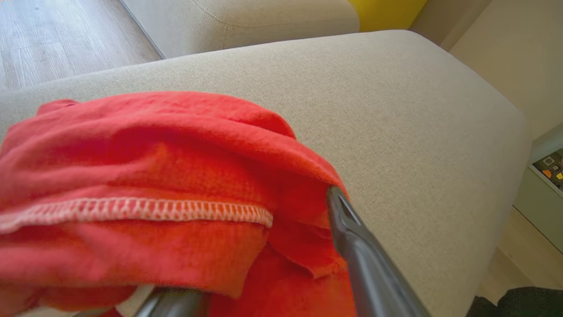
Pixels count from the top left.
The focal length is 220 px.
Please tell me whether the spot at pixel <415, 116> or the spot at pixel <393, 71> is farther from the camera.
The spot at pixel <393, 71>.
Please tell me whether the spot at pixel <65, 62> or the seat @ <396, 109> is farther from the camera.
The spot at pixel <65, 62>.
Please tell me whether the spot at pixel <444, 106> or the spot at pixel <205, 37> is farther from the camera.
The spot at pixel <205, 37>.
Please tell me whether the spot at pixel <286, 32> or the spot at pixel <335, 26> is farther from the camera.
The spot at pixel <335, 26>.
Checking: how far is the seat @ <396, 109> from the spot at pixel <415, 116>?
Around 37 millimeters.
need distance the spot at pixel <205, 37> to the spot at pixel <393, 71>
Around 424 millimeters.
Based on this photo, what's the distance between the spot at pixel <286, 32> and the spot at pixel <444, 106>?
Around 370 millimeters.
